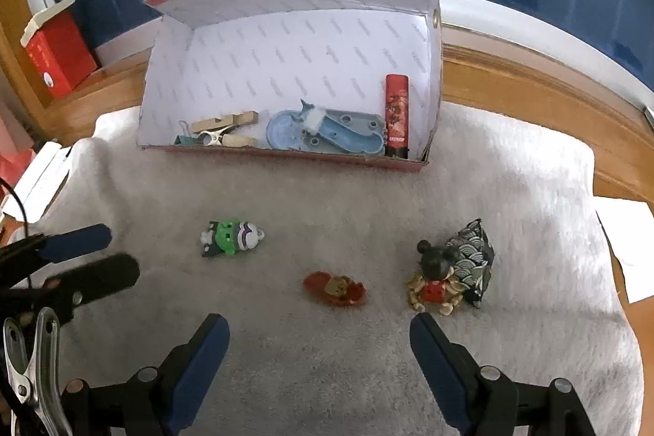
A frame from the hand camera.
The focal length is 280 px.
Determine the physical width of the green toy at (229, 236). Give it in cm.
2.5 centimeters

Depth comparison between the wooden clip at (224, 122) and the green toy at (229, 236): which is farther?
The wooden clip

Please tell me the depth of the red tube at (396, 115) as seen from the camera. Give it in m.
0.207 meters

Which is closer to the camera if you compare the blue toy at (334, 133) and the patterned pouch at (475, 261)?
The patterned pouch

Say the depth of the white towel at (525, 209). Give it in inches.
7.3 inches

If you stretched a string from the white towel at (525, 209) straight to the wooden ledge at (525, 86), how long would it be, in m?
0.127 meters

